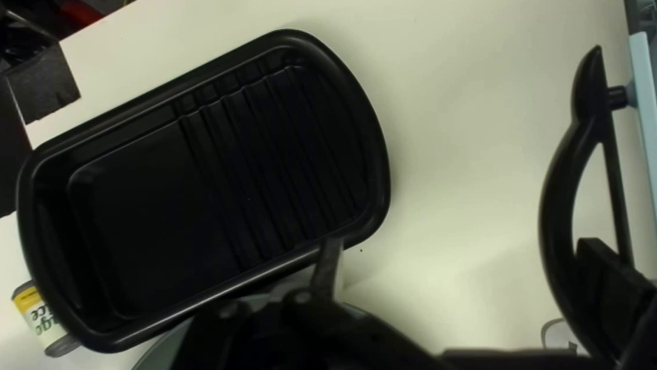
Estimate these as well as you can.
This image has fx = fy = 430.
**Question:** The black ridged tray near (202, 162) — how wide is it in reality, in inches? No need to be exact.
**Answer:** 6in.

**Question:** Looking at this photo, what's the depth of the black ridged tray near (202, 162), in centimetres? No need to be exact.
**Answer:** 32cm.

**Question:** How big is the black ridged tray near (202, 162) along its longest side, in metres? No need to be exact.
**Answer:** 0.26m.

